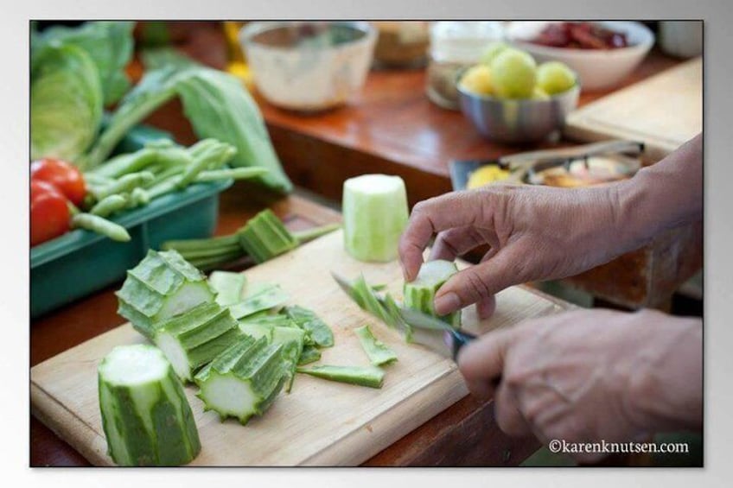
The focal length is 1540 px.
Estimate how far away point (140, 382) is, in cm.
147.6
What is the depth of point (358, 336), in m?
1.652
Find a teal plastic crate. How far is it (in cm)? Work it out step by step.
Position in the image: (111, 257)
Edge pixels: (30, 295), (229, 180)
Apparent size = sqrt((229 - 30)**2 + (295 - 180)**2) = 230 px
True size ~ 26.6 cm
Distance = focal length * true size / apparent size = 1540 * 26.6 / 230 = 178.1 cm
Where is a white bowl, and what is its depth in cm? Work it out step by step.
Position in the image: (589, 59)
Edge pixels: (507, 40), (642, 59)
Apparent size = sqrt((642 - 507)**2 + (59 - 40)**2) = 136 px
True size ~ 19.1 cm
Distance = focal length * true size / apparent size = 1540 * 19.1 / 136 = 216.3 cm
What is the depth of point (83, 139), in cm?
200.9
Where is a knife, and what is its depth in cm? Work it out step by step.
Position in the image: (417, 323)
Edge pixels: (331, 275), (462, 345)
Apparent size = sqrt((462 - 331)**2 + (345 - 275)**2) = 149 px
True size ~ 15.7 cm
Distance = focal length * true size / apparent size = 1540 * 15.7 / 149 = 162.3 cm
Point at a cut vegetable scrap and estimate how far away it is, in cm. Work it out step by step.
Position in the image: (245, 243)
Edge pixels: (162, 248), (339, 225)
Apparent size = sqrt((339 - 162)**2 + (248 - 225)**2) = 178 px
True size ~ 21.0 cm
Distance = focal length * true size / apparent size = 1540 * 21.0 / 178 = 181.7 cm
